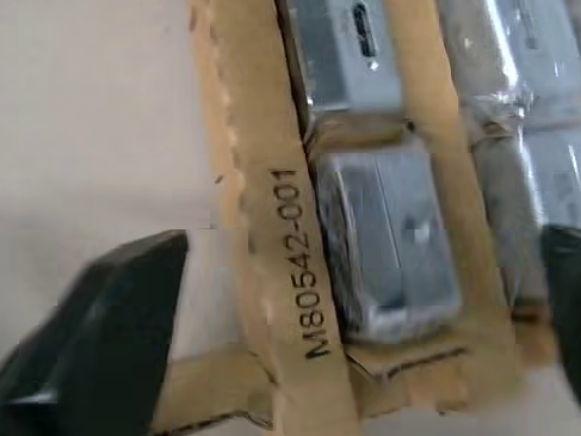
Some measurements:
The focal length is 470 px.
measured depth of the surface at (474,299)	0.109 meters
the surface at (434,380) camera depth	0.109 meters
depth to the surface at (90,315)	0.065 meters
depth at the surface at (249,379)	0.103 meters
